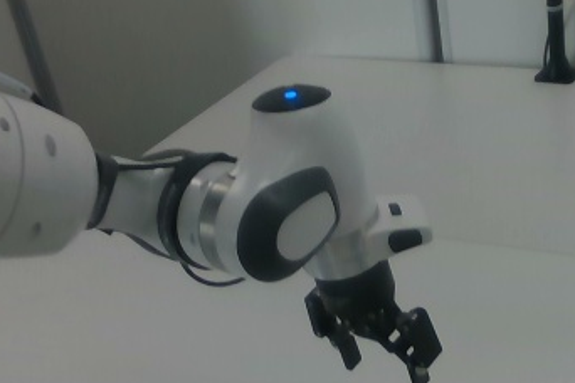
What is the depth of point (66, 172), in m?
0.661
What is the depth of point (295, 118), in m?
0.853
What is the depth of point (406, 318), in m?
0.997
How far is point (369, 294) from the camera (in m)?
0.981
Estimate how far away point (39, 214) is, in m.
0.651
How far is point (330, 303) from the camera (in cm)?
99.2
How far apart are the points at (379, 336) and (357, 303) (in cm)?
5.5
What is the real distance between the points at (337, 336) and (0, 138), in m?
0.493
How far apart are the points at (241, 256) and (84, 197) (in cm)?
17.7
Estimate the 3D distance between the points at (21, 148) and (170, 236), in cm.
24.6
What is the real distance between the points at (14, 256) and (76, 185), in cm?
6.2
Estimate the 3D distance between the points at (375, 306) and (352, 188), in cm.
13.3
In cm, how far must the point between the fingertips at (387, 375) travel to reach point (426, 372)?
6.1
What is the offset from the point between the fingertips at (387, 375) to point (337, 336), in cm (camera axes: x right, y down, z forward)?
-5.2, -4.3, -2.6
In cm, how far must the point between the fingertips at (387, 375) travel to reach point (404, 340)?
7.6
